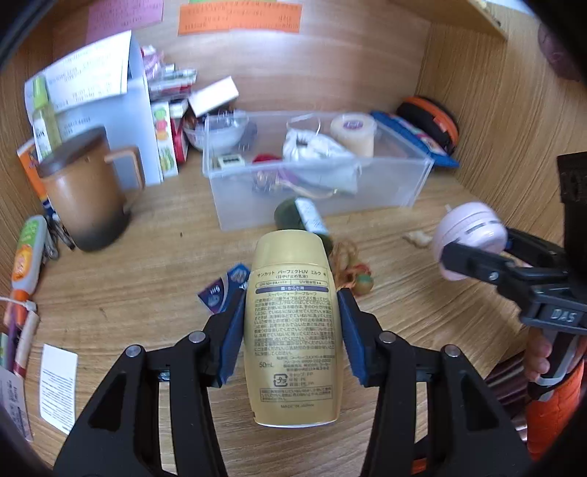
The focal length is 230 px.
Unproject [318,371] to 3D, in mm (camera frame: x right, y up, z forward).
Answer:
(10, -56, 82)

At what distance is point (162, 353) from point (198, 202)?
210 millimetres

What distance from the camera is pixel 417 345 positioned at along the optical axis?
0.152m

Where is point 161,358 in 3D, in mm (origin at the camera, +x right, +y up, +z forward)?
(-50, -46, 66)

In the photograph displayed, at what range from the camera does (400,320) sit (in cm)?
16.8

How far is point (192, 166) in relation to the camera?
0.307 metres

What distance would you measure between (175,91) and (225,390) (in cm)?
32.3

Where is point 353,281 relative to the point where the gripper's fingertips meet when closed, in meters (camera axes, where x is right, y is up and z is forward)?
(0.049, 0.000, 0.046)

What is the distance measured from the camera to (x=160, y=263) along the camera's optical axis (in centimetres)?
18.5

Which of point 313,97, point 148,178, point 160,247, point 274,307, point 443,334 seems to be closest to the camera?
point 274,307

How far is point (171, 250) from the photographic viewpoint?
0.646ft

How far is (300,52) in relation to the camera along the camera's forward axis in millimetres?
309

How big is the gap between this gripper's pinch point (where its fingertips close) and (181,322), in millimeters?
94

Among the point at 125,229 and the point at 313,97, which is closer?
the point at 125,229

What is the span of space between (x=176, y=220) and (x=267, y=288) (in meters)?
0.174

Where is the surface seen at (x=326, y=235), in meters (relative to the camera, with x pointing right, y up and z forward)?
(0.027, 0.002, 0.180)

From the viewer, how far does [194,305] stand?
162mm

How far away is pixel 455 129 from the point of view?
32.5cm

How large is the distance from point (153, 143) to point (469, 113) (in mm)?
564

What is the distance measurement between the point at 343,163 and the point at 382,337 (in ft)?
0.530

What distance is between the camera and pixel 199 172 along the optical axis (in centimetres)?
29.6

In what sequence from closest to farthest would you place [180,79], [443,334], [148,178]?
[443,334] < [180,79] < [148,178]

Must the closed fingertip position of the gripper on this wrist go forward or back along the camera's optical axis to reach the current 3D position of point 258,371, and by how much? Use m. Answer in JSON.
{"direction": "back", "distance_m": 0.047}

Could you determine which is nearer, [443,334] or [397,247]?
[443,334]

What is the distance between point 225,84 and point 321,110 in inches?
8.60

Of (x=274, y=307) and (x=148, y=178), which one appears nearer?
(x=274, y=307)

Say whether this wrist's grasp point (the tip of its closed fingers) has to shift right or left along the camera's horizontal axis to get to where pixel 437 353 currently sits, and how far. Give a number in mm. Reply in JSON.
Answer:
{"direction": "right", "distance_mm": 57}
